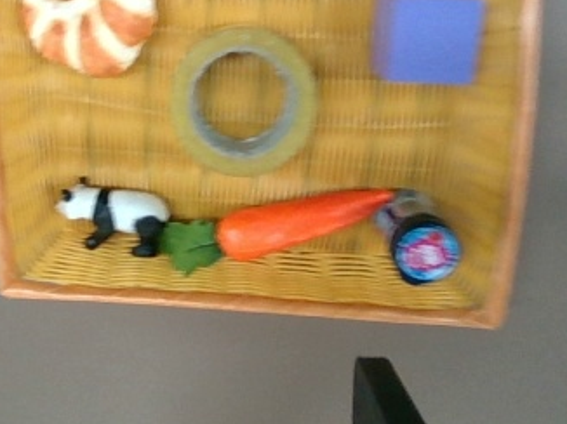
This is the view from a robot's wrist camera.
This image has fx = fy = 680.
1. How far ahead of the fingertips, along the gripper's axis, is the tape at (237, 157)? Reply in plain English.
Ignoring sideways offset, the tape at (237, 157) is ahead of the fingertips along the approach axis by 35.6cm.
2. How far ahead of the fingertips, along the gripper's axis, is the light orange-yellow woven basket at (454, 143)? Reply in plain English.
Ignoring sideways offset, the light orange-yellow woven basket at (454, 143) is ahead of the fingertips along the approach axis by 38.1cm.
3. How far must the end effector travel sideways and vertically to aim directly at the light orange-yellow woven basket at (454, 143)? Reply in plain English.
To center the light orange-yellow woven basket at (454, 143) on the tool axis, the gripper moves 21.6cm right and 2.9cm up.
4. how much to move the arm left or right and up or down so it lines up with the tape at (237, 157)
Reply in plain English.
Relative to where the gripper currently aims, the tape at (237, 157) lies 3.9cm right and 2.0cm up.
